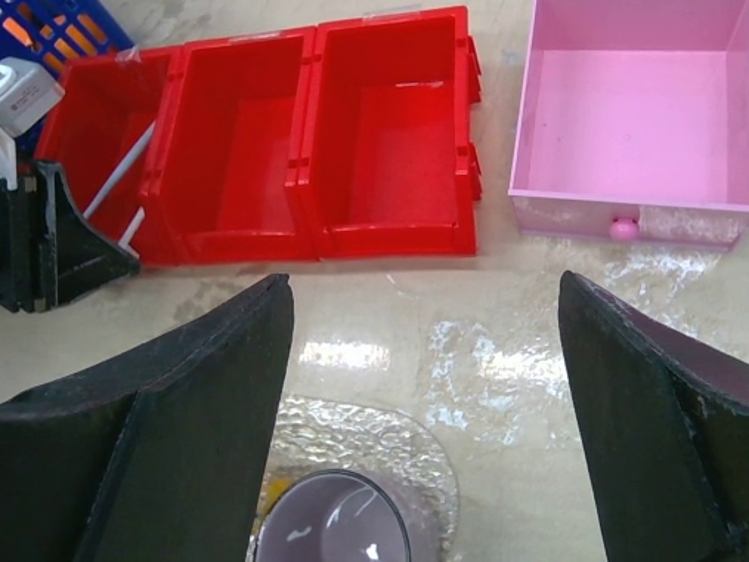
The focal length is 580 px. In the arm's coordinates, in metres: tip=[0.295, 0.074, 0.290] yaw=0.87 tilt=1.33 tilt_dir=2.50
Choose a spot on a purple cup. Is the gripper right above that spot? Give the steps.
Purple cup: at (336, 516)
Spot straight below the gripper: (523, 412)
Error right in the picture: about -0.115 m
Error up in the picture: about -0.063 m
Picture right, in the arm's axes = (cos(yaw), sin(yaw)) = (cos(0.87), sin(0.87)) = (0.645, 0.764)
Picture up, in the arm's axes = (-sin(yaw), cos(yaw)) = (-0.764, 0.645)
Move = error right * picture right + error up * picture up = -0.115 * (0.645, 0.764) + (-0.063) * (-0.764, 0.645) = (-0.026, -0.128) m
New position = tip + move = (0.295, 0.074) + (-0.026, -0.128) = (0.269, -0.054) m
Length of the move = sqrt((-0.026)^2 + (-0.128)^2) = 0.131 m
Lined up (within 0.02 m)? 0.131 >= 0.02, so no
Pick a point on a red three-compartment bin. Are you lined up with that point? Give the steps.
Red three-compartment bin: at (306, 141)
Spot straight below the gripper: (523, 412)
Error right in the picture: about -0.133 m
Error up in the picture: about 0.178 m
Picture right, in the arm's axes = (cos(yaw), sin(yaw)) = (cos(0.87), sin(0.87)) = (0.645, 0.764)
Picture up, in the arm's axes = (-sin(yaw), cos(yaw)) = (-0.764, 0.645)
Move = error right * picture right + error up * picture up = -0.133 * (0.645, 0.764) + 0.178 * (-0.764, 0.645) = (-0.222, 0.013) m
New position = tip + move = (0.295, 0.074) + (-0.222, 0.013) = (0.073, 0.087) m
Length of the move = sqrt((-0.222)^2 + 0.013^2) = 0.222 m
Lined up (within 0.02 m)? 0.222 >= 0.02, so no
